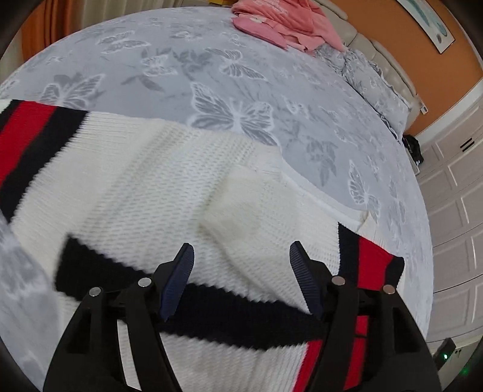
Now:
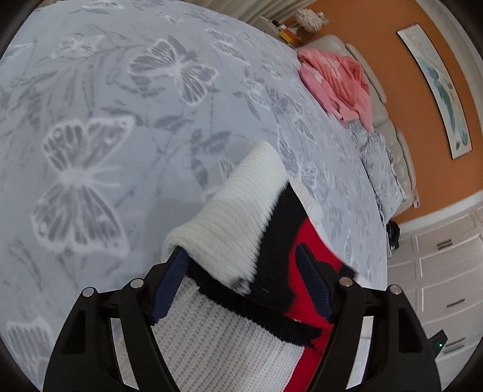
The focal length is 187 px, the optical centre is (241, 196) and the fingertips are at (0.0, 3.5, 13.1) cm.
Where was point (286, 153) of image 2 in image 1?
[209, 107]
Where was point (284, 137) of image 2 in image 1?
[204, 92]
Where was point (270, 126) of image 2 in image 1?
[180, 89]
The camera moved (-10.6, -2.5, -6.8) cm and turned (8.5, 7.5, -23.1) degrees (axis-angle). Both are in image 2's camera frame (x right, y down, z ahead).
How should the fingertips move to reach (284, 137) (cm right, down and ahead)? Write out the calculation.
Match in image 1: (204, 92)
Lens distortion: significant, but it mostly cancels in the depth
With the camera's turn undone = (204, 92) rotated by (-8.5, -7.5, 23.1) degrees = (219, 113)
Shift in x = 219 - 284 = -65 px
Pixels from centre = 219 - 241 = -22 px
Depth = (focal length × move right - pixels from centre × move ahead) / shift = (187 × (-10.6) - (-22) × (-6.8)) / (-65) = (-1982.2 - 149.6) / (-65) = -2131.8 / (-65) = 32.8 cm
Right of the camera ≈ 8.0 cm
Down from the camera ≈ -10.8 cm
From the fingertips = (right, down, depth) - fingertips = (8.0, -10.8, 32.8) - (0.0, 3.5, 13.1) = (8.0, -14.3, 19.7) cm
Between the fingers? no
